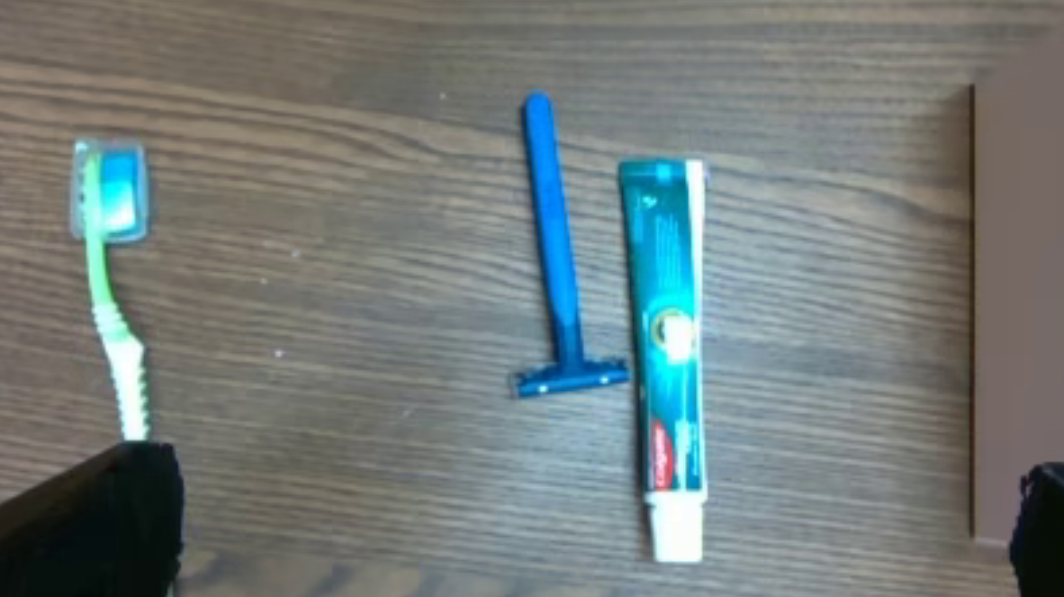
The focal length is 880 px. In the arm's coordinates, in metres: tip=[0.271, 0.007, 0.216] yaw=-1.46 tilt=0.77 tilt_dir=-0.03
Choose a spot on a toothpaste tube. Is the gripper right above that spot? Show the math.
Toothpaste tube: pixel (660, 182)
Spot straight below the gripper: (503, 469)
Offset right in the image ≈ 0.055 m
Offset up in the image ≈ 0.106 m
Image right, in the arm's axes = (cos(yaw), sin(yaw)) = (cos(-1.46), sin(-1.46)) = (0.111, -0.994)
Image up, in the arm's axes = (-sin(yaw), cos(yaw)) = (0.994, 0.111)
Move = offset right · image right + offset up · image up = 0.055 · (0.111, -0.994) + 0.106 · (0.994, 0.111) = (0.111, -0.043) m
New position = tip + move = (0.271, 0.007) + (0.111, -0.043) = (0.382, -0.036) m
Distance to move = √(0.111² + (-0.043)²) = 0.119 m
Lined up (within 0.02 m)? 0.119 ≥ 0.02, so no
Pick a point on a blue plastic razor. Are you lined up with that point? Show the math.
Blue plastic razor: pixel (571, 374)
Spot straight below the gripper: (503, 469)
Offset right in the image ≈ 0.023 m
Offset up in the image ≈ 0.033 m
Image right, in the arm's axes = (cos(yaw), sin(yaw)) = (cos(-1.46), sin(-1.46)) = (0.111, -0.994)
Image up, in the arm's axes = (-sin(yaw), cos(yaw)) = (0.994, 0.111)
Move = offset right · image right + offset up · image up = 0.023 · (0.111, -0.994) + 0.033 · (0.994, 0.111) = (0.035, -0.019) m
New position = tip + move = (0.271, 0.007) + (0.035, -0.019) = (0.306, -0.012) m
Distance to move = √(0.035² + (-0.019)²) = 0.040 m
Lined up (within 0.02 m)? 0.040 ≥ 0.02, so no
